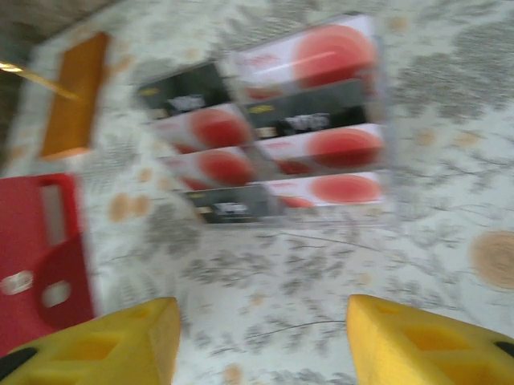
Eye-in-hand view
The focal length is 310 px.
1. Sideways adjustment for the cards at pixel column 281, row 120 in inches?
0.6 inches right
2. Sideways adjustment for the holder at pixel column 44, row 257 in inches?
4.2 inches left
3. wrist cam: the cards at pixel column 281, row 120 above or below the jaws' center line, how far
Measure in inches.
0.9 inches up
